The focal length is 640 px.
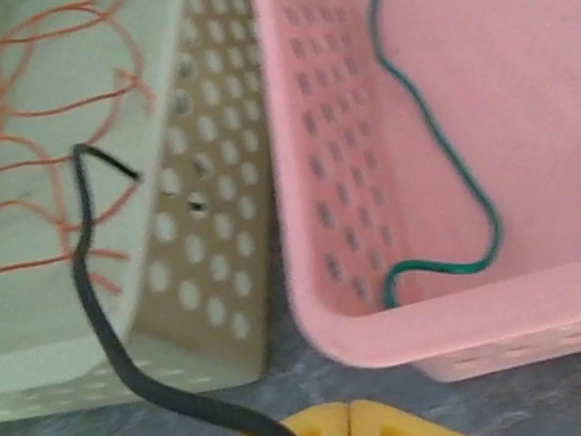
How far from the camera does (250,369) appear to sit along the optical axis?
0.723 ft

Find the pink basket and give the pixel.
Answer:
(327, 131)

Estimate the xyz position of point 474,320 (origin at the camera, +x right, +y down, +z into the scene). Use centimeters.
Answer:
(3.4, 1.9, 11.8)

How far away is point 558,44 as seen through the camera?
22.6cm

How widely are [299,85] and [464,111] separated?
0.09 metres

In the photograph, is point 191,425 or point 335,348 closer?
point 335,348

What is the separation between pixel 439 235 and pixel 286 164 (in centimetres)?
8.3

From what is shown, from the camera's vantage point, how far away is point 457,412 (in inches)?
7.62

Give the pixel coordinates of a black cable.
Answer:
[110,333]

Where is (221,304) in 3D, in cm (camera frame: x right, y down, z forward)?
(-2.1, 2.7, 20.5)

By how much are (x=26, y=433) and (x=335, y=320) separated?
0.632ft

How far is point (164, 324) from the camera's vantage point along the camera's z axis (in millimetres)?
174

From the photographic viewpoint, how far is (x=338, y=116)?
0.658 ft

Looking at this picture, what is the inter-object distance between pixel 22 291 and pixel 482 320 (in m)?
0.24

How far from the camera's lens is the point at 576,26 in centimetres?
22.6

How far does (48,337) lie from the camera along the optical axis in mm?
281

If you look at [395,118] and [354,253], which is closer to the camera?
[354,253]

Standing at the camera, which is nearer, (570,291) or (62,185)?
(570,291)

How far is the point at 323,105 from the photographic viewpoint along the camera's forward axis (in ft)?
0.62
